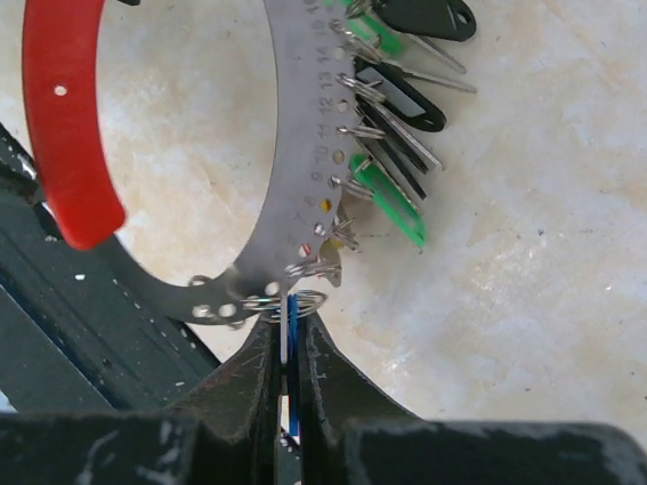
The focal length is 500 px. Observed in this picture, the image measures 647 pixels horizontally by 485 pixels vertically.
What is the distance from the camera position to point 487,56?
204 mm

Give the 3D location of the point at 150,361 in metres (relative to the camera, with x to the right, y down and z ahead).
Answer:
(-0.093, 0.063, 0.260)

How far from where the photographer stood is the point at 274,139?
0.746ft

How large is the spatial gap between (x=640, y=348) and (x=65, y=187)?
0.749 feet

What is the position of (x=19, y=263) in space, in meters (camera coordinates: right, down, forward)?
(-0.168, 0.011, 0.265)

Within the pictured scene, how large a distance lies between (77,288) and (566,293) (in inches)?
9.53

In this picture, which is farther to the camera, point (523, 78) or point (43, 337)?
point (43, 337)

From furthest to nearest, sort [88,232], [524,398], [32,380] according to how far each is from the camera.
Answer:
[32,380] → [524,398] → [88,232]

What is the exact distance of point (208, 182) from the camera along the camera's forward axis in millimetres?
237

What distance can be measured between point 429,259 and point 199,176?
0.116 metres

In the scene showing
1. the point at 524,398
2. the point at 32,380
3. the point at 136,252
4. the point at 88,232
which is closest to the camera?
the point at 88,232

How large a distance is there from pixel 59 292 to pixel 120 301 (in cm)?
3.7

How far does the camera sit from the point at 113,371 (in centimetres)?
26.5

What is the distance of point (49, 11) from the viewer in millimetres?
119

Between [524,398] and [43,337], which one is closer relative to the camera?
[524,398]

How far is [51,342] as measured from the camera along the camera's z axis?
26.6 centimetres

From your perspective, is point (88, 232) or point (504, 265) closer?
point (88, 232)

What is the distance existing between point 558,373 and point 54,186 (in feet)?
0.696

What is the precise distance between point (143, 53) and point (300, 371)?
0.640ft

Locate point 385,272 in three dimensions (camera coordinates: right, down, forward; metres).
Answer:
(0.028, 0.014, 0.228)

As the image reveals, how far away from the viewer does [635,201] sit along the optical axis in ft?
0.667

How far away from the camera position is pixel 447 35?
19.9 centimetres

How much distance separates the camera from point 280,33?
0.460 feet
